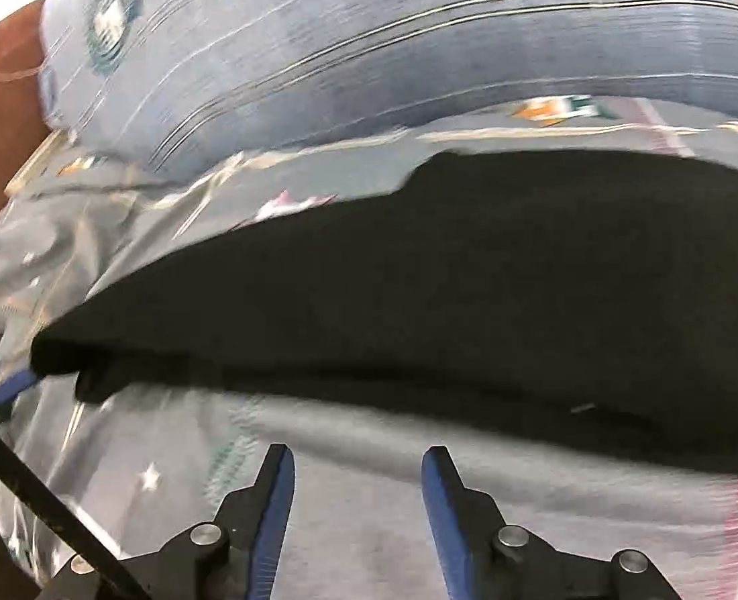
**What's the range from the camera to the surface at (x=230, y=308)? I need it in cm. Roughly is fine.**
20

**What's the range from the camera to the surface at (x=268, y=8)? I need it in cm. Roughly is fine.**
34

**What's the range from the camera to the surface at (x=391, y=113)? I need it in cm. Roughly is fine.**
39

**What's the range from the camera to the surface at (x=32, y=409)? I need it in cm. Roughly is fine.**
32

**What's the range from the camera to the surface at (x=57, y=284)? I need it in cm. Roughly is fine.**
40

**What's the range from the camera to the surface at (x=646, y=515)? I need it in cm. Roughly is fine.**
11

